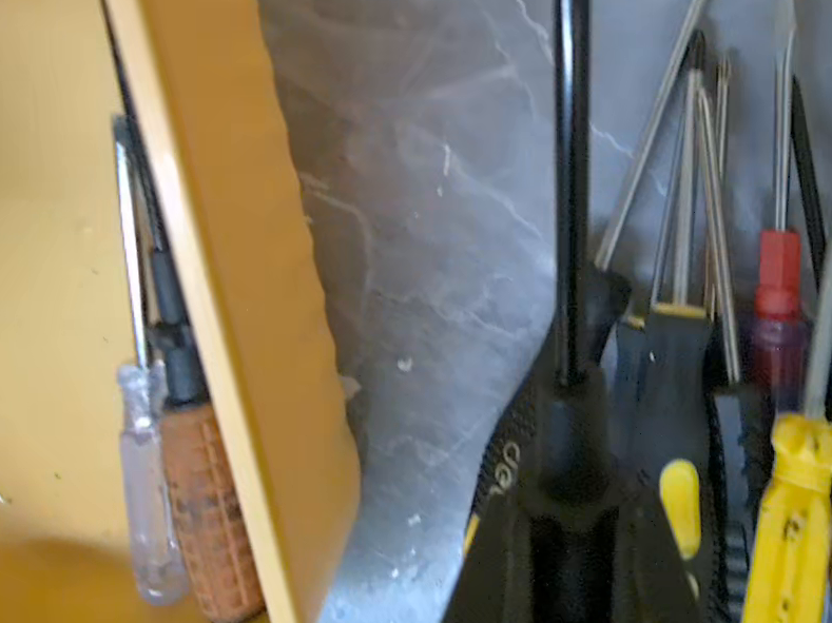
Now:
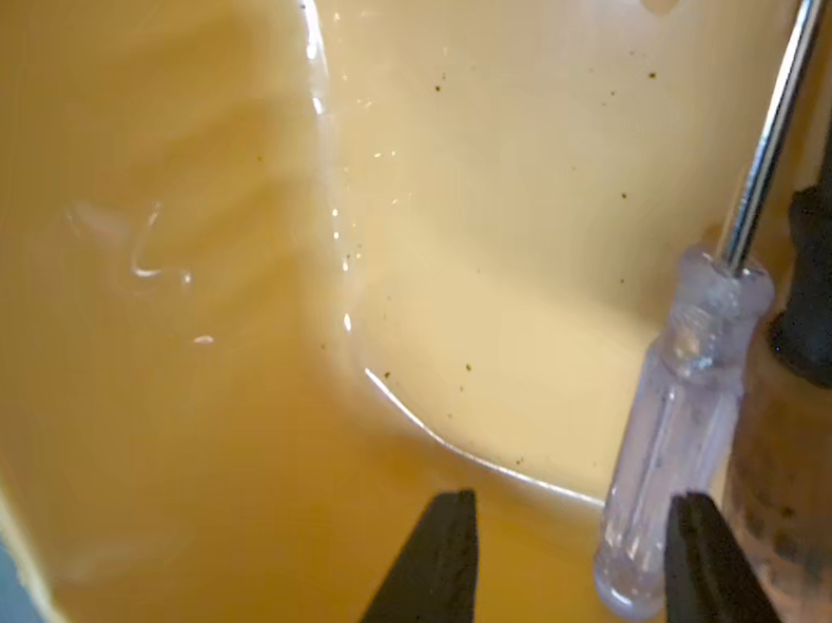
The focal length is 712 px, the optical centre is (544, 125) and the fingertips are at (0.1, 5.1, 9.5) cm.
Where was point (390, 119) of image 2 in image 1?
out of view
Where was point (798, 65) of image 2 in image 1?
[137, 259]
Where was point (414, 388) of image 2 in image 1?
[27, 504]
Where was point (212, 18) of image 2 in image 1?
out of view
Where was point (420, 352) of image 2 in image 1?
[25, 478]
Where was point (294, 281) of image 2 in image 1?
out of view
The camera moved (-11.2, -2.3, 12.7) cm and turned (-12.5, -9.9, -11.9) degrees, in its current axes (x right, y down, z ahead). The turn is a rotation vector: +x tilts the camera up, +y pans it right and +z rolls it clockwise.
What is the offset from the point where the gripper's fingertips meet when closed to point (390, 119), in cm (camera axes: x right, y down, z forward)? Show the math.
In image 1: out of view, so can't triangulate
Estimated depth ≈ 12.9 cm
Right of the camera = (x − centre x) × depth / focal length = (390 − 544) × 12.9 / 712 = -2.8 cm
Down from the camera = (y − centre y) × depth / focal length = (119 − 125) × 12.9 / 712 = -0.1 cm
Offset = (right, down, depth) − fingertips = (-2.8, -0.1, 12.9) − (0.1, 5.1, 9.5) = (-2.9, -5.2, 3.4) cm
Between the fingers? no
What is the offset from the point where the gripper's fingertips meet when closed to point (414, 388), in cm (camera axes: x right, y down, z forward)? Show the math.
In image 1: (27, 504)
Lens distortion: small
Corrected for the turn = (27, 504) rotated by (12.5, 9.9, 11.9) degrees = (182, 215)
Parallax in x = 182 − 414 = -232 px
Pixels from centre = 182 − 544 = -362 px
Depth = (focal length × move right − pixels from centre × move ahead) / parallax = (712 × (-11.2) − (-362) × 12.7) / (-232) = (-7974.4 − (-4597.4)) / (-232) = -3377 / (-232) = 14.6 cm
Right of the camera ≈ -2.7 cm
Down from the camera ≈ 5.0 cm
Offset = (right, down, depth) − fingertips = (-2.7, 5.0, 14.6) − (0.1, 5.1, 9.5) = (-2.8, -0.1, 5.1) cm
Between the fingers? no
